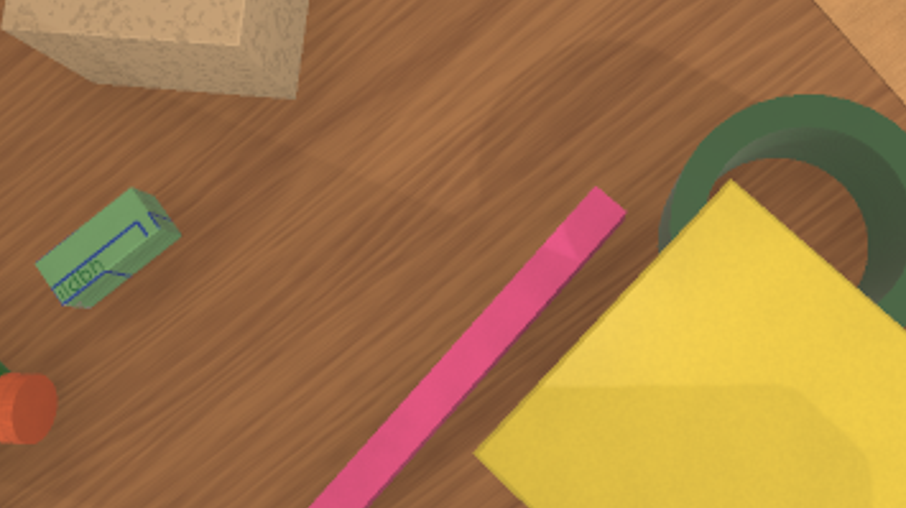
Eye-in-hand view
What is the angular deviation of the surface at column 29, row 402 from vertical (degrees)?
1 deg

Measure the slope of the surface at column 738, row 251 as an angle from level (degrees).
0 deg

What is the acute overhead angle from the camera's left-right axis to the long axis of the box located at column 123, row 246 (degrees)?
37 deg

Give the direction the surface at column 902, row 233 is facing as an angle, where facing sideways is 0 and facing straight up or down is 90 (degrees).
1 deg

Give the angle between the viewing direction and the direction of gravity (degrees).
11 deg

